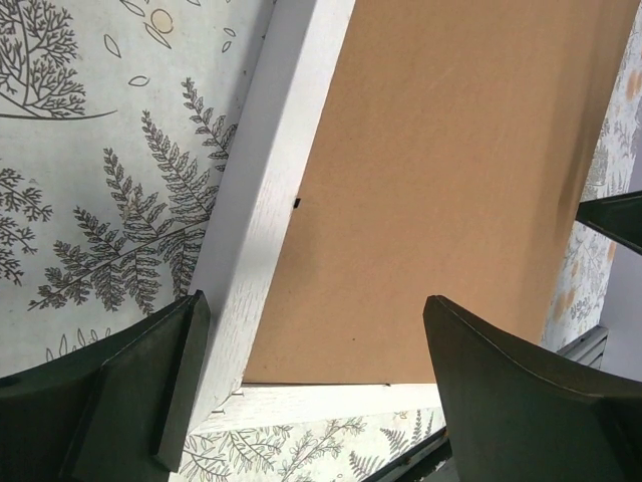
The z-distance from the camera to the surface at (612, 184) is 586 mm.
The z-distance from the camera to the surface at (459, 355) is 111 mm.
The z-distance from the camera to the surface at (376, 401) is 226 mm.
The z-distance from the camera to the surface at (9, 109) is 119 mm.
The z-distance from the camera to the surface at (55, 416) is 64 mm.
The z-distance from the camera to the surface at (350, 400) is 210 mm.
